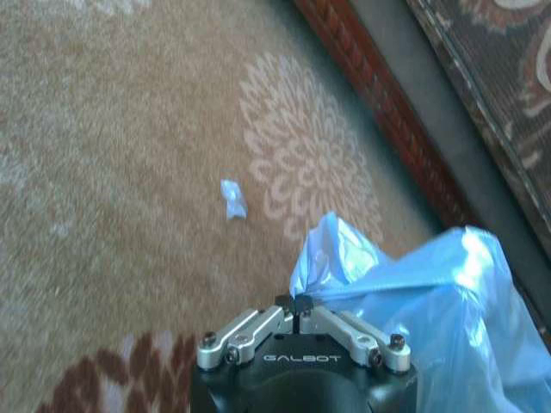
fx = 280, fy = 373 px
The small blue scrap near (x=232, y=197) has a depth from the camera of 16 inches.
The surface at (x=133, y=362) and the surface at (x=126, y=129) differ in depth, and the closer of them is the surface at (x=133, y=362).
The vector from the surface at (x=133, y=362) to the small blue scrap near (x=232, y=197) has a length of 8 inches.
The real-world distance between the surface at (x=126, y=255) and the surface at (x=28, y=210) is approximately 3 inches.
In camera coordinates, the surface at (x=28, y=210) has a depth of 10 inches.
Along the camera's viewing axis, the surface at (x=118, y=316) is 11 inches out.
